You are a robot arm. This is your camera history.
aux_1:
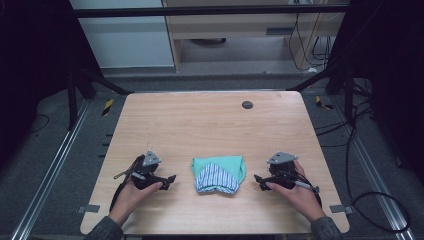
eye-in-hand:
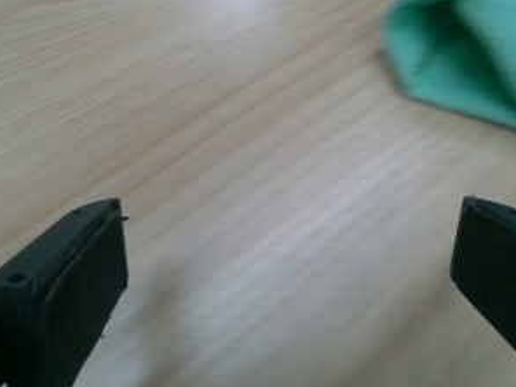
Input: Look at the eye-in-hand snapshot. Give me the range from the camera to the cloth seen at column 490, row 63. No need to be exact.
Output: Its depth is about 15 cm.
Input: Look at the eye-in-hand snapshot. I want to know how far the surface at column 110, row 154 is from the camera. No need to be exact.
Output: 14 cm.
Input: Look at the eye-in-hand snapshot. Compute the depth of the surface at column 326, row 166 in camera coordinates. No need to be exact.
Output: About 14 cm.
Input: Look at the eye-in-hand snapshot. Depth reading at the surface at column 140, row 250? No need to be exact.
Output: I'd say 12 cm.
